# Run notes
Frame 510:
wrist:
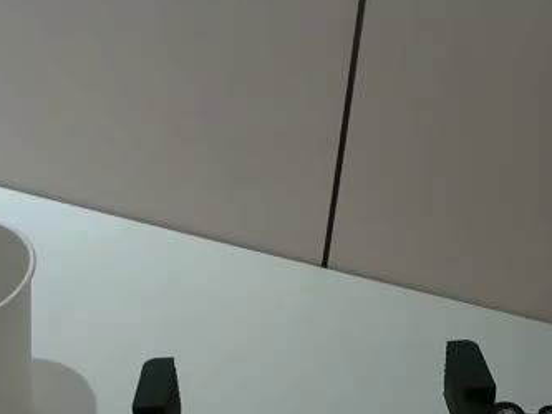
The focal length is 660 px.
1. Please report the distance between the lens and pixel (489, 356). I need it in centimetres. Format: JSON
{"value_cm": 44.4}
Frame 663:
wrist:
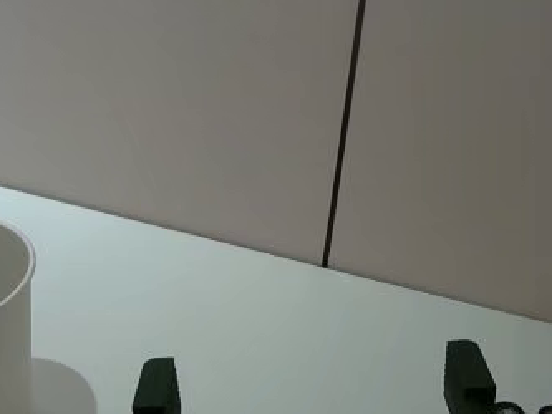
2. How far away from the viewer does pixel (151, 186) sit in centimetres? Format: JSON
{"value_cm": 51.8}
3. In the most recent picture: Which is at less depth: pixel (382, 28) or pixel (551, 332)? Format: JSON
{"value": "pixel (382, 28)"}
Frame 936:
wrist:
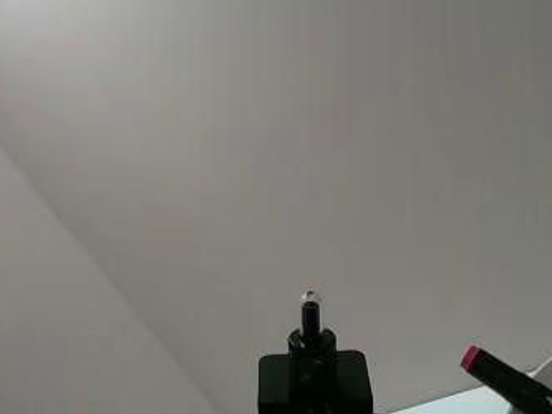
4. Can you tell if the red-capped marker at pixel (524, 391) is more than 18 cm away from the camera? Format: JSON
{"value": true}
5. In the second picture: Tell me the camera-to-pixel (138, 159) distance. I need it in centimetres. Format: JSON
{"value_cm": 50.9}
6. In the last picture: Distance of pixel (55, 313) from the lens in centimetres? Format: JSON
{"value_cm": 96.1}
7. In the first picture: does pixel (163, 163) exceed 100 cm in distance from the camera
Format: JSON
{"value": false}
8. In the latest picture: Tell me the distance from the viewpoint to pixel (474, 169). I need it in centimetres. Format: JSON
{"value_cm": 54.9}
